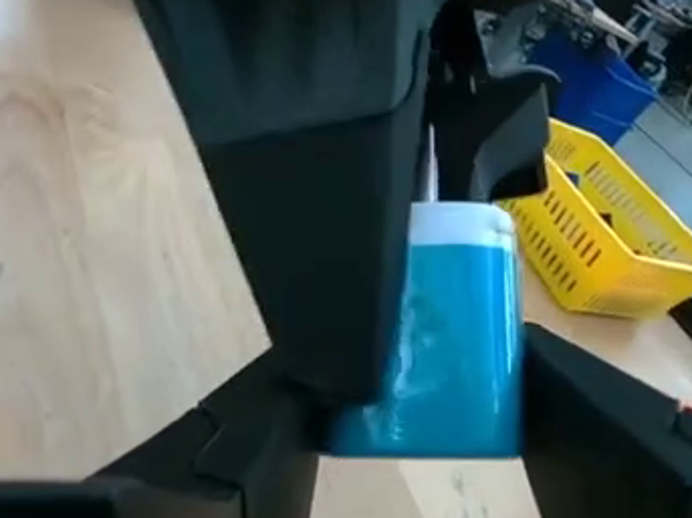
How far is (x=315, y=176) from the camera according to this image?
8.4 cm

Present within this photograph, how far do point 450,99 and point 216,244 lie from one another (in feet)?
0.516

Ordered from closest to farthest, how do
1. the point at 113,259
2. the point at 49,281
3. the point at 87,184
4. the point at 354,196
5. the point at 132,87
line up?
the point at 354,196
the point at 49,281
the point at 113,259
the point at 87,184
the point at 132,87

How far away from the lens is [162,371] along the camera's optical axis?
216mm

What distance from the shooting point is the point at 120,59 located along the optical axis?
350mm

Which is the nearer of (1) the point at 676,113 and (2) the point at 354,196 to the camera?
(2) the point at 354,196

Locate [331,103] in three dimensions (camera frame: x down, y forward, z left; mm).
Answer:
(-20, 84, 2)

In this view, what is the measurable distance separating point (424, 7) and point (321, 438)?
0.201 ft

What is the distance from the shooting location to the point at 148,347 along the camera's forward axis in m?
0.220

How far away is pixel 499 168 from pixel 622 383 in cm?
7.0

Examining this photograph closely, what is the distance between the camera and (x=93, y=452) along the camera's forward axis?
0.185 metres

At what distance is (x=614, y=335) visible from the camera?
0.396 m

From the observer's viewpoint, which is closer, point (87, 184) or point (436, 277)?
point (436, 277)

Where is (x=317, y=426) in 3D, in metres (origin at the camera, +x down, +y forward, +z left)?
(0.023, 0.091, 0.004)

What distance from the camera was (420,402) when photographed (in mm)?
85

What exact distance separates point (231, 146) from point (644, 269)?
0.323m

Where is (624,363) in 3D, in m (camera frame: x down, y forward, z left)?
(0.060, 0.377, -0.160)

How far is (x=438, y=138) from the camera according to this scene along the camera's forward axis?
13.6 centimetres

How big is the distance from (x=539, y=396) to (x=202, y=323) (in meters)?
0.169

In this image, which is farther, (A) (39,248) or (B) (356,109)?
(A) (39,248)

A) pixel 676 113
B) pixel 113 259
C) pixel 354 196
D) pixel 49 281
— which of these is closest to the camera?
pixel 354 196

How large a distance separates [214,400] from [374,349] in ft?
0.066

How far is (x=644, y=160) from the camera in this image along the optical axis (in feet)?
13.541
